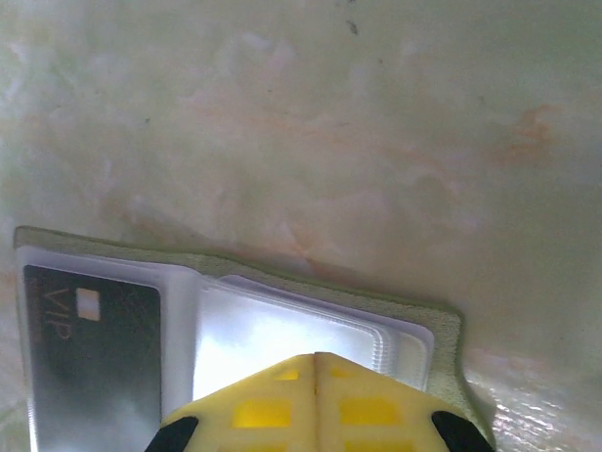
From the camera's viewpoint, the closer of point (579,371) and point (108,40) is point (579,371).
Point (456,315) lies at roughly 0.10 m from the camera.
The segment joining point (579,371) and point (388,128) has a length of 0.07 m.
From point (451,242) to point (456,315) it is 0.02 m.
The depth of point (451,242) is 0.10 m.
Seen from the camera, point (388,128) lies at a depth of 0.10 m.
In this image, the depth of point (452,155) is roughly 0.09 m.
